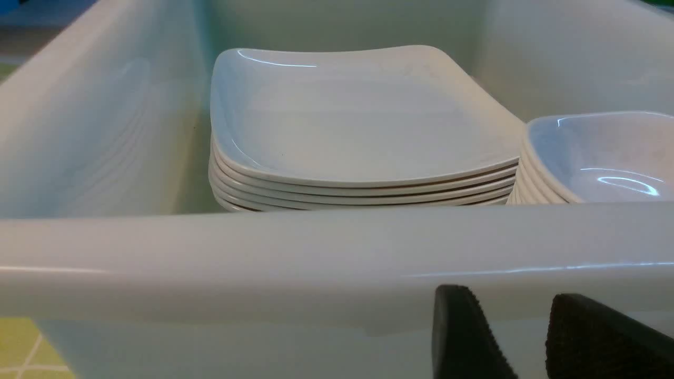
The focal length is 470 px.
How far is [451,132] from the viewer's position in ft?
1.222

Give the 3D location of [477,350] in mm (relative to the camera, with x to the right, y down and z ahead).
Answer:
(25, 28, 87)

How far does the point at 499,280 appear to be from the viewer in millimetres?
116

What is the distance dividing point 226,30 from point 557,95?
0.338m

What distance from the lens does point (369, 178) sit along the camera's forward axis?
31.9cm

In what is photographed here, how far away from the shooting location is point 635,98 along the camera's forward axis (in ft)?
1.007

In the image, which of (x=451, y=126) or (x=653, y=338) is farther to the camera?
(x=451, y=126)

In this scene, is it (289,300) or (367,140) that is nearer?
(289,300)

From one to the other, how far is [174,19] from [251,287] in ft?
1.218

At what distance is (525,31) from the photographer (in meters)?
0.452

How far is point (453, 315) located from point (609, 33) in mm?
329

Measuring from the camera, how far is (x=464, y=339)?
91mm

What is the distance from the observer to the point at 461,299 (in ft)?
0.344

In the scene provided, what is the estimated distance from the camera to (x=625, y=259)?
0.119 m

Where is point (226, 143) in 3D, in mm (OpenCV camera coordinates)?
(-78, -36, 331)

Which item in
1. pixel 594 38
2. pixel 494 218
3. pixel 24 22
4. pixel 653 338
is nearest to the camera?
pixel 653 338

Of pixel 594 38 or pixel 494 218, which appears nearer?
pixel 494 218

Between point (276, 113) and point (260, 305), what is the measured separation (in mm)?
296

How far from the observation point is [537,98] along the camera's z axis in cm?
43.1

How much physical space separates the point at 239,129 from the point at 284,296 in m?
0.269

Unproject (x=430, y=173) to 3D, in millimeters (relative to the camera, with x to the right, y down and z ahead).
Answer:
(62, -15, 318)

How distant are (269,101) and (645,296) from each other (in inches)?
13.23

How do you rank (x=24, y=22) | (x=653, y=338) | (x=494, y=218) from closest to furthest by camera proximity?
(x=653, y=338)
(x=494, y=218)
(x=24, y=22)
